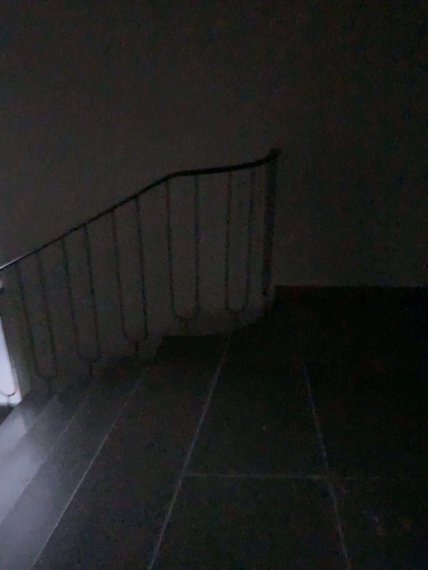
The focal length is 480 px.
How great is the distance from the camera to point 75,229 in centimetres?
293

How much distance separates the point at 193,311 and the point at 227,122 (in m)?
1.16

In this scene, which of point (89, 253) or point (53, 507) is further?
point (89, 253)

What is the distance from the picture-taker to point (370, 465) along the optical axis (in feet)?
5.89

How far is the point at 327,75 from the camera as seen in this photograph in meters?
2.48

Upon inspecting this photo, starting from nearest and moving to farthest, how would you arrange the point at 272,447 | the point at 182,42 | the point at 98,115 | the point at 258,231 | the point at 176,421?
the point at 272,447, the point at 176,421, the point at 182,42, the point at 98,115, the point at 258,231

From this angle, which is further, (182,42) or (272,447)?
(182,42)

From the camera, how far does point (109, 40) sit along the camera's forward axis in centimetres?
246

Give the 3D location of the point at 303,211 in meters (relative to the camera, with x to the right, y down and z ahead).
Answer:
(0.53, -0.40, 2.82)

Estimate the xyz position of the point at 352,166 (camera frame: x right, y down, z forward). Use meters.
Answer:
(0.78, -0.63, 2.68)

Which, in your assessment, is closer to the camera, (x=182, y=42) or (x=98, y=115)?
(x=182, y=42)

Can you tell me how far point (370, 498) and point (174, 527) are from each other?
2.24 ft

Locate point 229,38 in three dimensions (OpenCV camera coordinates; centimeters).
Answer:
(8, -123, 244)

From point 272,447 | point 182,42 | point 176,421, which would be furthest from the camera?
point 182,42

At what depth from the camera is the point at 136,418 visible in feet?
6.70

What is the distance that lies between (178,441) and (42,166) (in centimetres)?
177

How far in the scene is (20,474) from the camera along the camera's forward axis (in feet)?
7.11

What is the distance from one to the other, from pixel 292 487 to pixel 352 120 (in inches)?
73.9

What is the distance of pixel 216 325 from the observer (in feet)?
10.0

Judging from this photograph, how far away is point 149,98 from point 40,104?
0.61 m

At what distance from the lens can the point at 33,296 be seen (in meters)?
3.14

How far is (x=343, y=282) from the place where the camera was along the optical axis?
9.90ft

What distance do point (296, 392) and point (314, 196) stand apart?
3.85 feet
